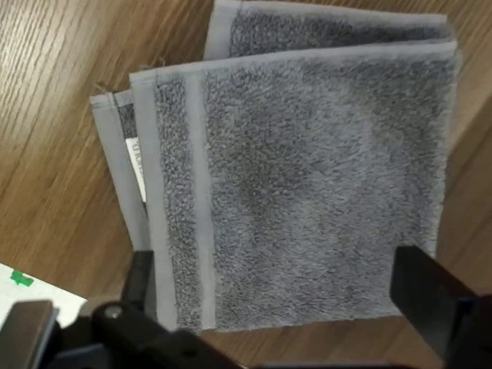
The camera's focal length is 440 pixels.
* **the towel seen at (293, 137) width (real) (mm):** 166
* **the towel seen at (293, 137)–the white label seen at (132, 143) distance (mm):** 92
